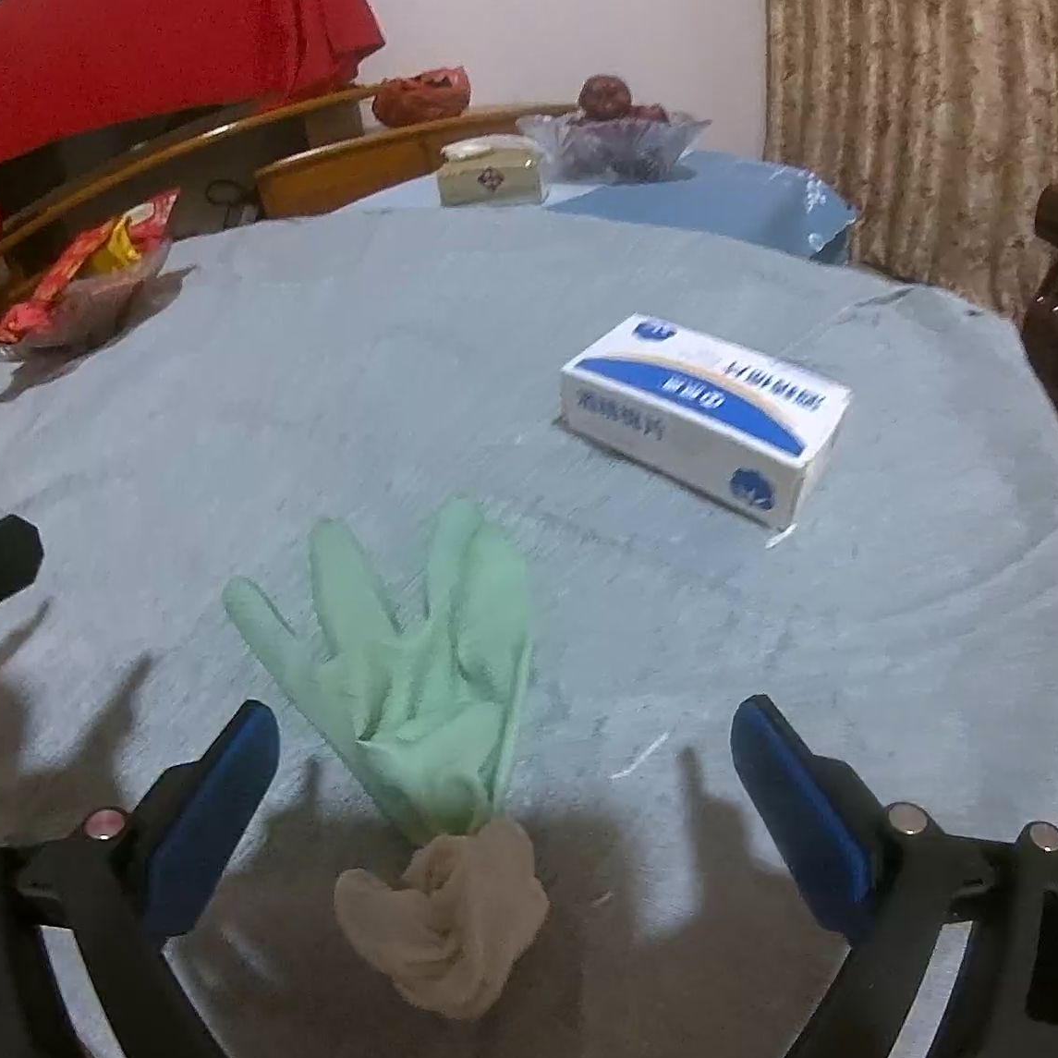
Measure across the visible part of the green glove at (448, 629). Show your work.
Physical size ~ 7.4 cm
Endpoints: (320, 732), (525, 568)
Size in pixels = sqrt((525 - 320)**2 + (732 - 568)**2) = 263 px
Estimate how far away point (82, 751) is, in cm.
15.3
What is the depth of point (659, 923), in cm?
10.7
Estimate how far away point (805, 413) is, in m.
0.18
